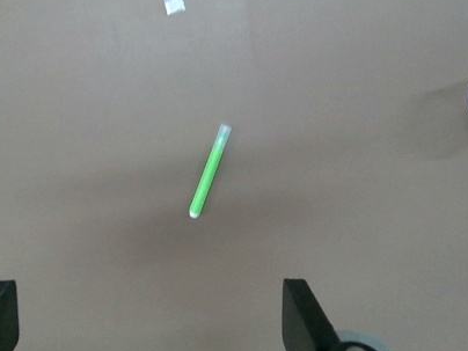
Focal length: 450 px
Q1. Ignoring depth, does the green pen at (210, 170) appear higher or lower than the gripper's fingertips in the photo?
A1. The green pen at (210, 170) is higher in the photo.

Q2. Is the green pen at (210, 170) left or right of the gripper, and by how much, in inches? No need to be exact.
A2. That's 2 in right.

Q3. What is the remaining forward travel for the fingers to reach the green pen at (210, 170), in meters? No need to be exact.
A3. Looks like 0.43 m.

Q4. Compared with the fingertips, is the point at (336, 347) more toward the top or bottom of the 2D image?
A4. The point at (336, 347) is closer to the bottom edge than the fingertips.

